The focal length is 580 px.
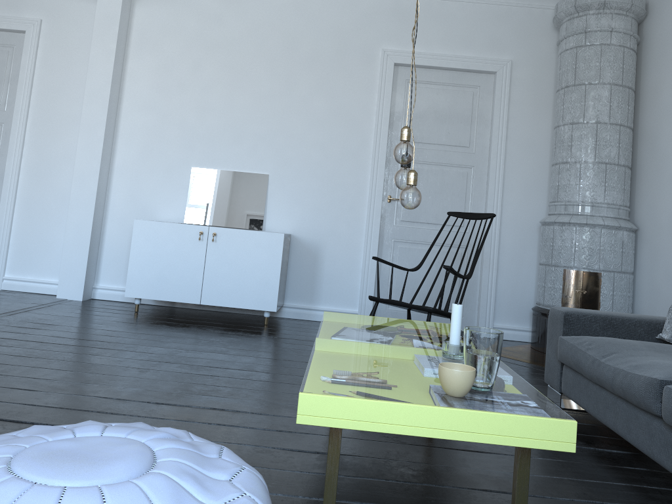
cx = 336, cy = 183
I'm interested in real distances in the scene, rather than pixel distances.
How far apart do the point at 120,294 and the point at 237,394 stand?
287 centimetres

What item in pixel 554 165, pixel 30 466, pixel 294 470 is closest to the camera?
pixel 30 466

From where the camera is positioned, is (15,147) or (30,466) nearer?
(30,466)

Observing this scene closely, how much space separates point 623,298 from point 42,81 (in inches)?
207

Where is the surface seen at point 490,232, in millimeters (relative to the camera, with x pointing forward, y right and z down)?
(5054, 1352, 433)

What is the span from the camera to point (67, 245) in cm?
494

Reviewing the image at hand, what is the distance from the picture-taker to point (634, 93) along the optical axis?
15.8 ft

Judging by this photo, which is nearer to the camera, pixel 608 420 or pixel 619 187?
pixel 608 420

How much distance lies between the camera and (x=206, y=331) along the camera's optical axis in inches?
160

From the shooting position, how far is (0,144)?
5290 mm

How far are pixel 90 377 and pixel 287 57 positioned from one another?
3.39 metres

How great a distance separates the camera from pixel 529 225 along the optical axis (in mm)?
5084

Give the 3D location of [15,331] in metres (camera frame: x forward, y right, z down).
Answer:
(3.46, -1.92, 0.89)

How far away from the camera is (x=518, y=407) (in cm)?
805

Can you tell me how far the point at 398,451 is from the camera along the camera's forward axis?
207 centimetres

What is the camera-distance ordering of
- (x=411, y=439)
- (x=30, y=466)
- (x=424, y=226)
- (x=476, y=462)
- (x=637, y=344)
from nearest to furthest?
(x=30, y=466), (x=476, y=462), (x=411, y=439), (x=637, y=344), (x=424, y=226)

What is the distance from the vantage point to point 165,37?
5.31 meters

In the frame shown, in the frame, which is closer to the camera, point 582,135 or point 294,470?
point 294,470

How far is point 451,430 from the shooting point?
1240 millimetres

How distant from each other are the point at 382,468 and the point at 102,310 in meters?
3.31

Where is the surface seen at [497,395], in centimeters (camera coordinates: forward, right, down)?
(791, 221, 291)

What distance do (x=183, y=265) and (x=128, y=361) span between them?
1583 mm

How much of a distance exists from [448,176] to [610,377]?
3.02 m
